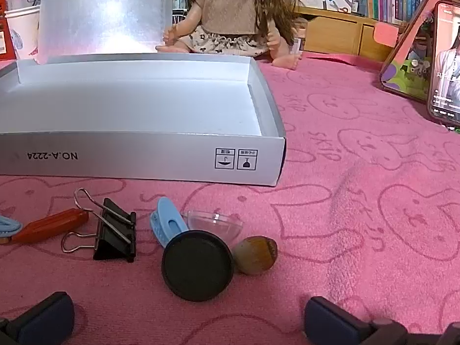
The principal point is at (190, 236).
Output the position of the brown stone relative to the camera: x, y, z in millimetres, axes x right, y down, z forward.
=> [30, 20, 171]
